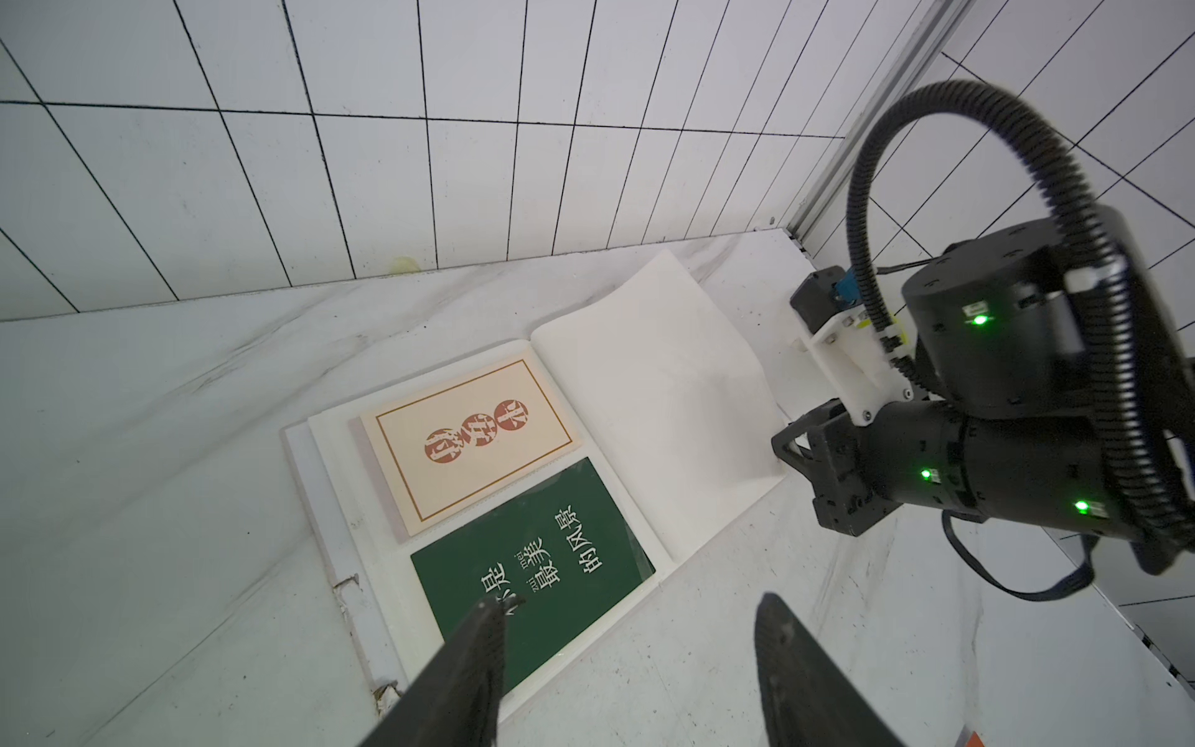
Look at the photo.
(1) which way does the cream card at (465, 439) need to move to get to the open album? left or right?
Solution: right
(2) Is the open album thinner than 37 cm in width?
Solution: yes
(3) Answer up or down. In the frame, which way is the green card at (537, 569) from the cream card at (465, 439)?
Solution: down
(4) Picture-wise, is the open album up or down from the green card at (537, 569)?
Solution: up
